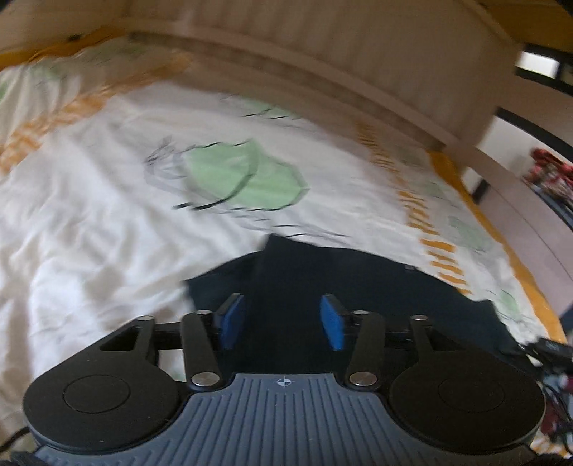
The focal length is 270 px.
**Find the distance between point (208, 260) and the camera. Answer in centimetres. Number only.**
27

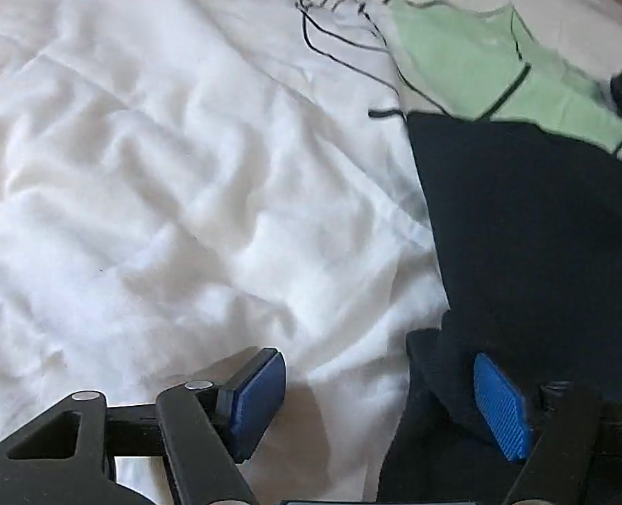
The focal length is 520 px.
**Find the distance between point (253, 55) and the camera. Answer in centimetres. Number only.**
26

